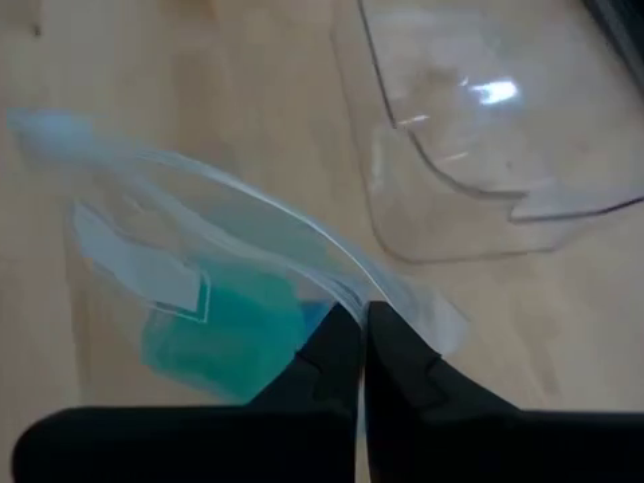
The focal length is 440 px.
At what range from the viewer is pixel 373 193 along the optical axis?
1.012ft

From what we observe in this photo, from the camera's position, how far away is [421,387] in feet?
0.21

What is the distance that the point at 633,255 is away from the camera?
321 mm

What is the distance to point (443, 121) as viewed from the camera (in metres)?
0.34

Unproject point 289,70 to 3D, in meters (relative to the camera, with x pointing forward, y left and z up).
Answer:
(0.343, 0.026, 0.134)

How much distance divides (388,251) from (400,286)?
25 mm

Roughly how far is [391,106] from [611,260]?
0.20m

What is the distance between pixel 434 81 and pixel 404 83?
0.086ft

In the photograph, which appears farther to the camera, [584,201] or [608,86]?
[608,86]

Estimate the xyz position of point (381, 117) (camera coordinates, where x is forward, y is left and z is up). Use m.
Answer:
(0.337, -0.045, 0.095)

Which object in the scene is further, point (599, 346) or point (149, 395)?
point (599, 346)

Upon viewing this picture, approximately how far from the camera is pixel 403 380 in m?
0.07

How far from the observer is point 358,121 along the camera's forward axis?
332 mm

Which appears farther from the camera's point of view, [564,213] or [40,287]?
[564,213]

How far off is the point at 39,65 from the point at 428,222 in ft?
1.00

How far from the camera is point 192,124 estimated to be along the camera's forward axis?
31.1 centimetres

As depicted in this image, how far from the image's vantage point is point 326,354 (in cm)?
7.5

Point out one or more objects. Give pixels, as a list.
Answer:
- roll (220, 329)
